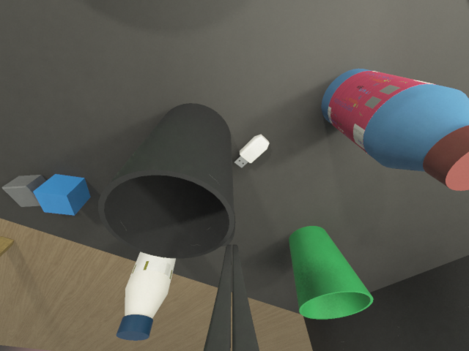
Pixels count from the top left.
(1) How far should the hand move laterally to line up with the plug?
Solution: 0.021 m right
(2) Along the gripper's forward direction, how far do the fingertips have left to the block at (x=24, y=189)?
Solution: 0.091 m
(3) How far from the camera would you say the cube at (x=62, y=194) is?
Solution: 0.200 m
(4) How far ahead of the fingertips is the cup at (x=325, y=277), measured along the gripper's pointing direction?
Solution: 0.041 m
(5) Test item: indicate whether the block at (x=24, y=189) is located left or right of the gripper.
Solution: left
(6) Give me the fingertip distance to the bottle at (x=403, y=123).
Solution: 0.120 m
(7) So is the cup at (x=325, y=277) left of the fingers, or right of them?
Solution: right
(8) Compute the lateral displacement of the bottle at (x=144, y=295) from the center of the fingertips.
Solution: 0.091 m left
